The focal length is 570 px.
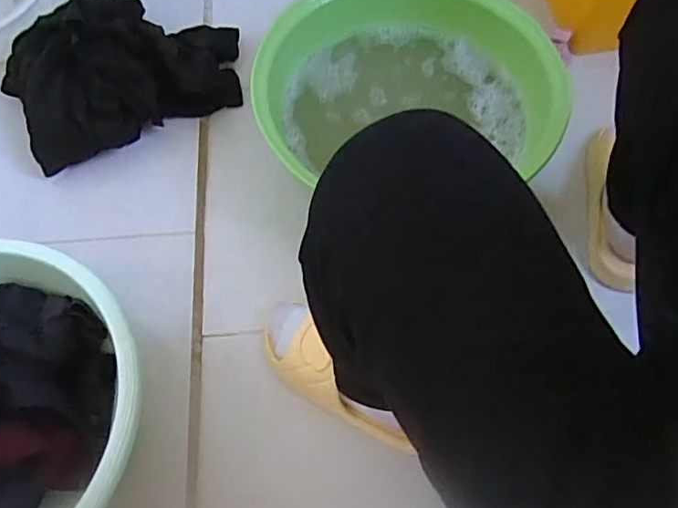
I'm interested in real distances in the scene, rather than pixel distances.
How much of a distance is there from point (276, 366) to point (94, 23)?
492mm

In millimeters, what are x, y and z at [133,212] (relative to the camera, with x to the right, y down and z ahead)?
(-278, -57, 763)

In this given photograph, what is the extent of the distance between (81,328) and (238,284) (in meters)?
0.201

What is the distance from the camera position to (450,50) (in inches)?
32.19

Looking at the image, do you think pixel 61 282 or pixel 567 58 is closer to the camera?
pixel 61 282

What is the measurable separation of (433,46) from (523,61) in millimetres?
124

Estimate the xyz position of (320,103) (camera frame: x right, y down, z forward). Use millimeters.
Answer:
(-26, -207, 792)

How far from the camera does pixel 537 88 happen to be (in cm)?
81.9

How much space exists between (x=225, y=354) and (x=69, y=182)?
1.059 feet

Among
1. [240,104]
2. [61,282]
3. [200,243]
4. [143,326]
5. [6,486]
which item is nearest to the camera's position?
[6,486]

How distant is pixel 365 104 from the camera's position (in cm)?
80.9

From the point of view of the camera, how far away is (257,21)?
1.075 metres

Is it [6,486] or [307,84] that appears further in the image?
[307,84]

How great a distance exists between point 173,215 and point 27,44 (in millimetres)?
311

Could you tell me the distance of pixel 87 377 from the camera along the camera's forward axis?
2.087 ft

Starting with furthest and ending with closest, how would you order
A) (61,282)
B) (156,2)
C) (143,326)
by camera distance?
(156,2) > (143,326) > (61,282)

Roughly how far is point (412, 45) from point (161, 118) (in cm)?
36.7

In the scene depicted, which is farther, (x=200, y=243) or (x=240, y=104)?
(x=240, y=104)

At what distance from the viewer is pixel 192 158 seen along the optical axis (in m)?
0.805

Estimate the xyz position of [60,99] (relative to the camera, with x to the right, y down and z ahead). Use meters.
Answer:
(-0.358, -0.198, 0.723)

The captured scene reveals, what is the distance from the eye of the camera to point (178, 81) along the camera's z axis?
0.797 m

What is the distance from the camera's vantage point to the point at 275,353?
700mm

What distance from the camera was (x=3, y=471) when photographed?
20.03 inches
